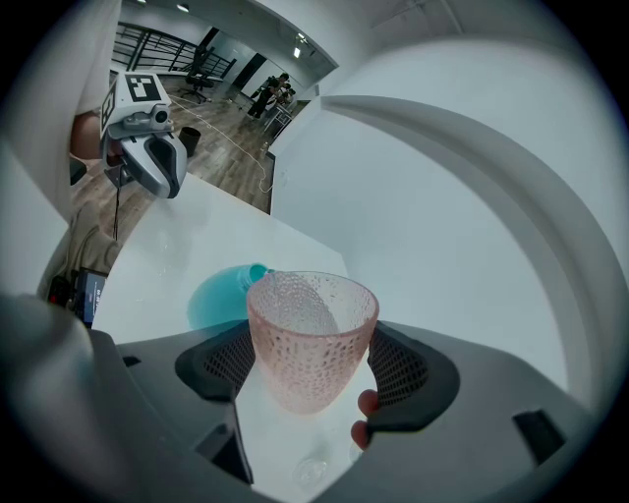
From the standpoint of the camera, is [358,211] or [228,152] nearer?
[358,211]

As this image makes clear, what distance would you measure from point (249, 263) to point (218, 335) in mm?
242

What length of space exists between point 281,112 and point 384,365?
516.7 centimetres

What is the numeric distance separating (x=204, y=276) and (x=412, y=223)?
2.168ft

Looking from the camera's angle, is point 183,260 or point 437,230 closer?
point 183,260

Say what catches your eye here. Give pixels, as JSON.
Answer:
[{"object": "cup", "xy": [312, 335]}]

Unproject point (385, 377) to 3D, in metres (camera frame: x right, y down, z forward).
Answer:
(0.040, 0.071, 0.061)

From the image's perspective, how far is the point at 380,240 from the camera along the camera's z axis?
59.6 cm

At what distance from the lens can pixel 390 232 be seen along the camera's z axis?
0.575 meters

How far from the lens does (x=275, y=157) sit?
271.6cm

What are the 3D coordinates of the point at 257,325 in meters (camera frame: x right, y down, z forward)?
(-0.027, 0.038, 0.066)

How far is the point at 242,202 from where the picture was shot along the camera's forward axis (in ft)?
1.191

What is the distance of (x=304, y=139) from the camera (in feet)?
6.454

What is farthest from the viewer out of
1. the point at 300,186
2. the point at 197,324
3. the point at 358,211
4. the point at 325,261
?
the point at 300,186

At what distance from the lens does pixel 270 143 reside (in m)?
3.133

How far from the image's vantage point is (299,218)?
1147 mm

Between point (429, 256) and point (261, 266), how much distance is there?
540 mm

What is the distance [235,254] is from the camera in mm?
274
